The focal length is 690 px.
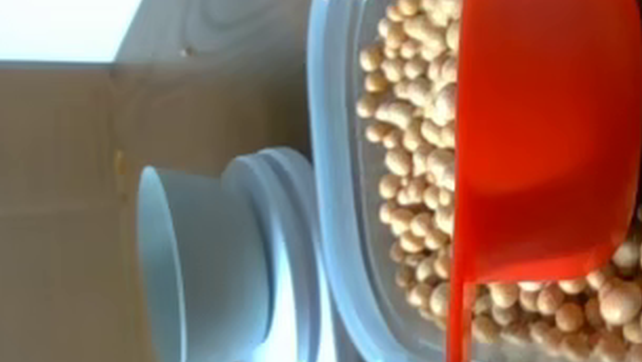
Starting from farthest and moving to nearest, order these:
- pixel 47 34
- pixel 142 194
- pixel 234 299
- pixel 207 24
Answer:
1. pixel 47 34
2. pixel 207 24
3. pixel 142 194
4. pixel 234 299

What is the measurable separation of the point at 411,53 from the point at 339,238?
0.177ft

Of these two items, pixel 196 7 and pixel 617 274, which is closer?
pixel 617 274

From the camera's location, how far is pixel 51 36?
1014 millimetres

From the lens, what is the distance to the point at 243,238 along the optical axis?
0.352 meters

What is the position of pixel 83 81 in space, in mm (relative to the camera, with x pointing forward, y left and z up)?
(1153, 360, 154)

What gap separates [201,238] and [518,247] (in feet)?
0.837

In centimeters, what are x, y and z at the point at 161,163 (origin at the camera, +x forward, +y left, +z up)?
(82.7, 17.6, 1.9)

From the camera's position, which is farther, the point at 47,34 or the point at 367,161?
the point at 47,34

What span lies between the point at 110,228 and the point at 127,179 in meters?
0.102

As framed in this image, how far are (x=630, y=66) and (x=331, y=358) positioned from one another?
10.33 inches

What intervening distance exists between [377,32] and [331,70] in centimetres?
1.6

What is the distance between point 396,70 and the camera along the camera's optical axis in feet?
0.566

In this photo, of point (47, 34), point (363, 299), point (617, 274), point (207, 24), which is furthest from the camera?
point (47, 34)

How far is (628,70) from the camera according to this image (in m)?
0.098

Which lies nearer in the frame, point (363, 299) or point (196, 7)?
point (363, 299)

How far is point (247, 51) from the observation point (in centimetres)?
49.6

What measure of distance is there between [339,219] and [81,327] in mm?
1021

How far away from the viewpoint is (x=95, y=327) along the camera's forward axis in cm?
112.7

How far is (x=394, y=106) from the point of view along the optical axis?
0.174 meters

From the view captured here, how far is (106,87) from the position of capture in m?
1.163

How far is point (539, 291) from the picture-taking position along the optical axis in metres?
0.140

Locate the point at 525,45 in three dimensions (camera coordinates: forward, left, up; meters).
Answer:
(0.097, -0.030, 0.020)
